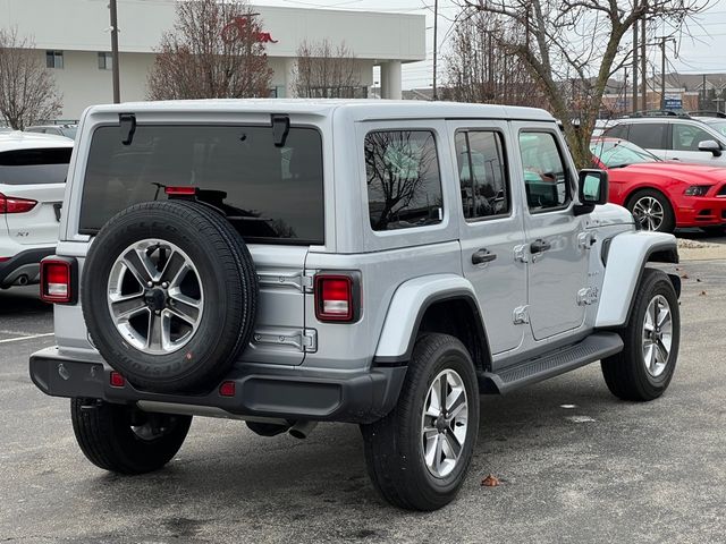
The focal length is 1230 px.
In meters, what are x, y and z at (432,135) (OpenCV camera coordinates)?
(0.33, -0.64, 5.77)

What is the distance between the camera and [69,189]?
5.68 m

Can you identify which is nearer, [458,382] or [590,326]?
[458,382]

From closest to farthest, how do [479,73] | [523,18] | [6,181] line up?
[6,181]
[523,18]
[479,73]

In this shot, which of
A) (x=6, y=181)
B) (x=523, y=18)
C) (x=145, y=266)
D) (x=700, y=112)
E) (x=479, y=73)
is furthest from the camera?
(x=479, y=73)

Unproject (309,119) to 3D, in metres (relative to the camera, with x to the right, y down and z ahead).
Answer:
(-0.23, -0.64, 5.16)

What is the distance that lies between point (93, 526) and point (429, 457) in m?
1.49

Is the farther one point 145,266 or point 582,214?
point 582,214

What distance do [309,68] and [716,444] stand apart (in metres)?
55.0

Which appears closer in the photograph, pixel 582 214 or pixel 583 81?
pixel 582 214

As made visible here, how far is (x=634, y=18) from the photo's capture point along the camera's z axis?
16.6 meters

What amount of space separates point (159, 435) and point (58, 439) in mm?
961

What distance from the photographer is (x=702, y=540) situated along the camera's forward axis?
5.04 m

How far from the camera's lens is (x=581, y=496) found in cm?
563

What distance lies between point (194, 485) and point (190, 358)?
1220 mm

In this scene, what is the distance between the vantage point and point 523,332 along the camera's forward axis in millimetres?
6383

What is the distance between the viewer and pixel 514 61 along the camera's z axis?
29578 millimetres

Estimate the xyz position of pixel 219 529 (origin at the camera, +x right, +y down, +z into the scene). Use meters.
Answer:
(-0.62, 1.11, 5.27)

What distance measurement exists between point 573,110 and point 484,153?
12.7 meters

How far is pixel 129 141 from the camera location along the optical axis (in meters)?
5.53

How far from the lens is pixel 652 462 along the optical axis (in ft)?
20.3

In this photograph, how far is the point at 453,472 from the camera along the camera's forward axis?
5547 millimetres

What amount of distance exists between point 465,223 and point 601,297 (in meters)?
1.75
